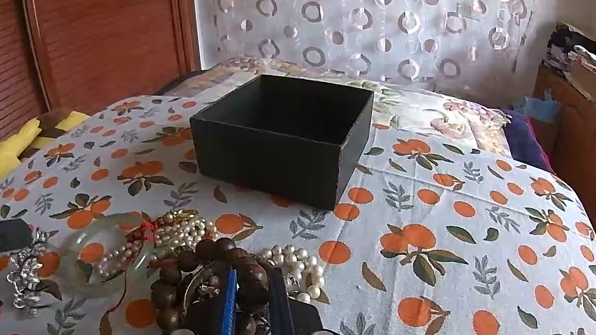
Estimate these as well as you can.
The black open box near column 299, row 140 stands 58mm high.
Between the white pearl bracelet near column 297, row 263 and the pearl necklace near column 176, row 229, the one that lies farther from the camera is the pearl necklace.
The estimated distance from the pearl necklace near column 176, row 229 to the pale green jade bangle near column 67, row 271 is 91mm.
